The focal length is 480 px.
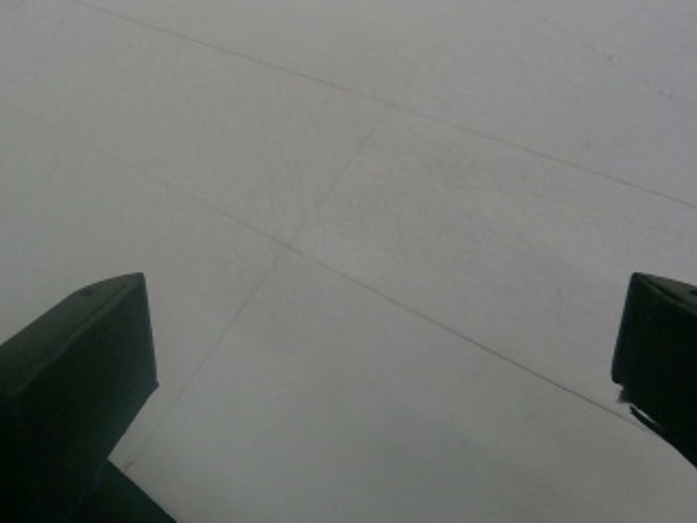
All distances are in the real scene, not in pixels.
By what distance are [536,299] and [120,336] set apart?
0.498 feet

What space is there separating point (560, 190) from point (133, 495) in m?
0.208

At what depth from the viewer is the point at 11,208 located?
9.67 inches

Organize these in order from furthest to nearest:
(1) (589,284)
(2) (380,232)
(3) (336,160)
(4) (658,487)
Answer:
(3) (336,160) > (2) (380,232) > (1) (589,284) > (4) (658,487)

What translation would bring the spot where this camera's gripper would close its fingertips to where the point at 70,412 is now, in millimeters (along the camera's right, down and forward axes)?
(-47, 15, -45)

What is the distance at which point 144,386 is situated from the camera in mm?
90

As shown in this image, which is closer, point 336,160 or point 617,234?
point 617,234

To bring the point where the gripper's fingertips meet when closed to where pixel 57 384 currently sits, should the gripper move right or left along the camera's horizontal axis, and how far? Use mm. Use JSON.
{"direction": "left", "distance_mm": 47}

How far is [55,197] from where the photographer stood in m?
0.244

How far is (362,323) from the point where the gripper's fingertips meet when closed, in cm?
7.9

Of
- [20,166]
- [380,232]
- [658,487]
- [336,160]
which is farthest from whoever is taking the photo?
[20,166]

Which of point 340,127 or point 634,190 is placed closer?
point 634,190

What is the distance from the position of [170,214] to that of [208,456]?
0.375 ft

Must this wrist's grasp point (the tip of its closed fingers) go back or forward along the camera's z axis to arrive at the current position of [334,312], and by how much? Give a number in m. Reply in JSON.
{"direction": "forward", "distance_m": 0.080}

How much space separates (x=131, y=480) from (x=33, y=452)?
0.134 metres

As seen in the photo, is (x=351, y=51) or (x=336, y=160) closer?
(x=336, y=160)

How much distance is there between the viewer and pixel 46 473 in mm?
62

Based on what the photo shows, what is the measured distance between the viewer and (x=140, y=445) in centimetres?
17.9

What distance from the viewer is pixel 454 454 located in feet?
0.534

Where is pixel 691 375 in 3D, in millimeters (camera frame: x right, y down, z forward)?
(55, 18, 76)

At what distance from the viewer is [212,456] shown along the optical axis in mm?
173

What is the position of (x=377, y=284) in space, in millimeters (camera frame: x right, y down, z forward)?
(12, 9, 196)

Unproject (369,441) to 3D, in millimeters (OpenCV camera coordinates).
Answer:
(7, 64, 169)

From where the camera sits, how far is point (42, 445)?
0.200 ft

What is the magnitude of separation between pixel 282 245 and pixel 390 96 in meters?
0.098

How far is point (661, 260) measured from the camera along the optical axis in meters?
0.185

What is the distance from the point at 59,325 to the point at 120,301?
11 millimetres
